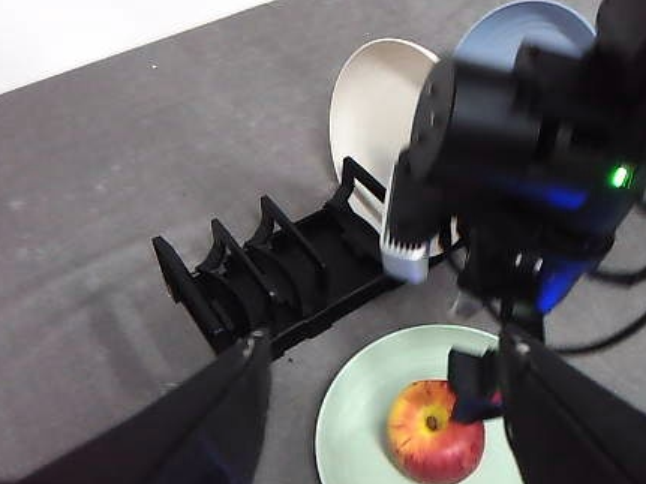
How far off is the apple from whoever took this picture? Report lengths in millimetres. Just the number. Answer: 471
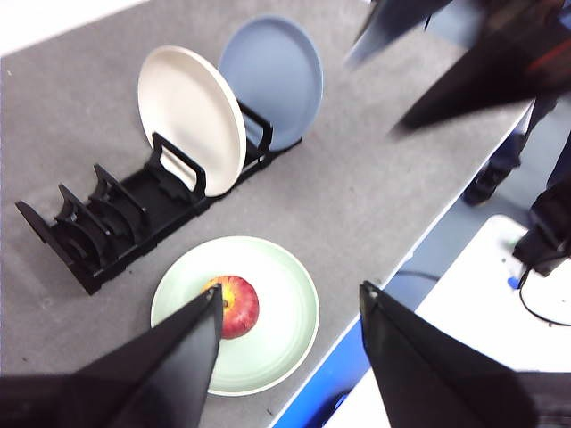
How far off is the apple from whoever took this picture? Report lengths in millimetres. Just the number. Answer: 452
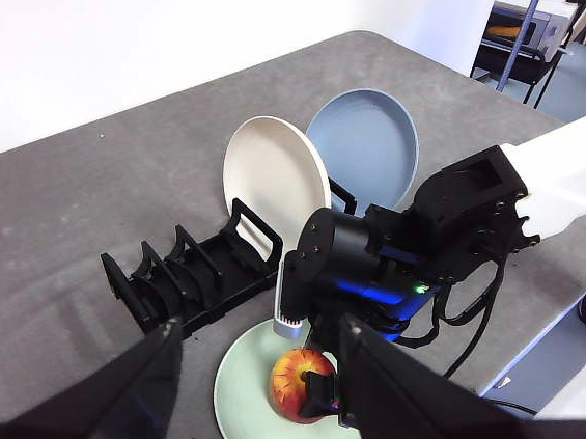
How far off is the apple from whoever took this picture? Report lengths in millimetres. Just the number. Answer: 481
